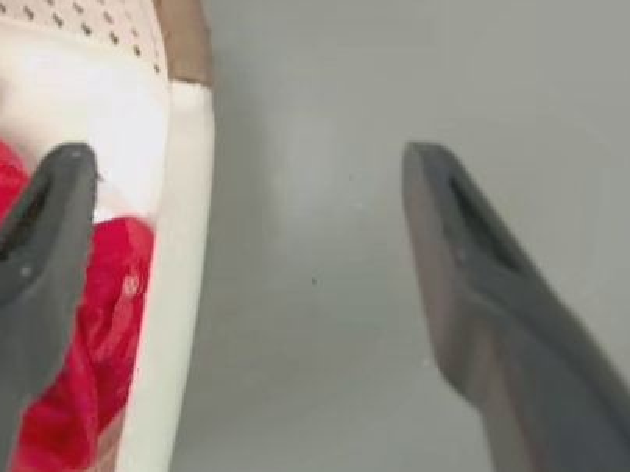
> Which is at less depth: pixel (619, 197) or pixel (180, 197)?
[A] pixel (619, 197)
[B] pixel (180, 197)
B
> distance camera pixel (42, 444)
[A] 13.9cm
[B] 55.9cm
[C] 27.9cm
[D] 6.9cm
C
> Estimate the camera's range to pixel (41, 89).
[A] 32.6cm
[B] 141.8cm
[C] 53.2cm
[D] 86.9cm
A
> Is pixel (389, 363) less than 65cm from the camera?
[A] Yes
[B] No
A
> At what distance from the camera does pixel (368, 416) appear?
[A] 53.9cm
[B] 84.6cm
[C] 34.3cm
C
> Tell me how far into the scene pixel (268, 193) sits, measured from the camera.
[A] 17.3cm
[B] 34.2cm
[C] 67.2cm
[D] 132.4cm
B
